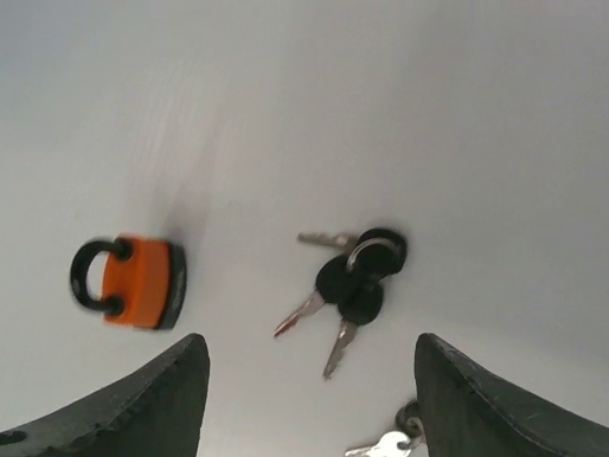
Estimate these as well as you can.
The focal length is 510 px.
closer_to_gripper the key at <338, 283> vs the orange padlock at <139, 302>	the key
